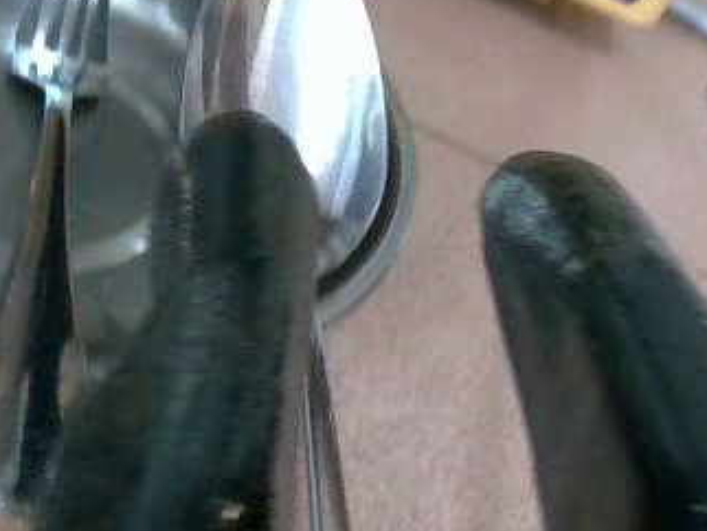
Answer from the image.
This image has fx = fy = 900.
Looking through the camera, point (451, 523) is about 18.0 cm away.
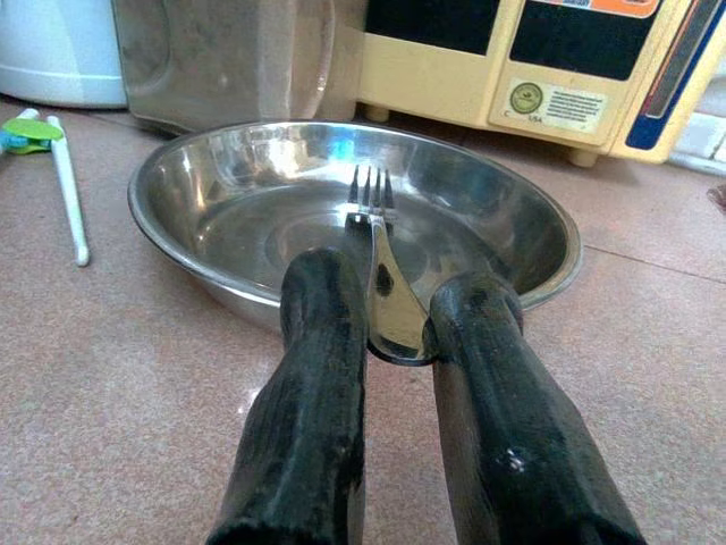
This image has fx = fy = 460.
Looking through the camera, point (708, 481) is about 12.5 cm away.
